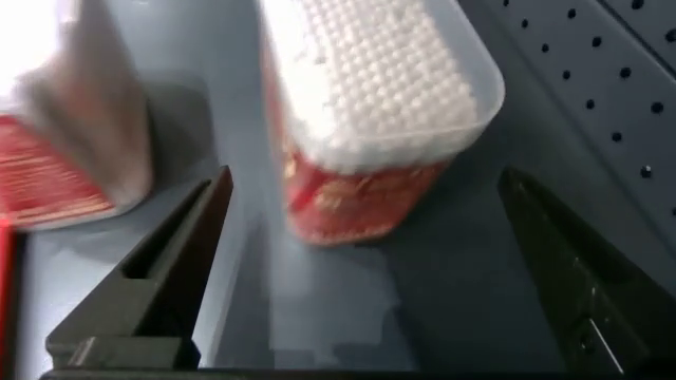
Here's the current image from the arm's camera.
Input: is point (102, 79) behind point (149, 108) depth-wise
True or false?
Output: False.
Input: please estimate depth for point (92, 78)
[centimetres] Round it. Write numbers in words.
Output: Ten centimetres.
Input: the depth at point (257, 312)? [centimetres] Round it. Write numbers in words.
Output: Thirteen centimetres.
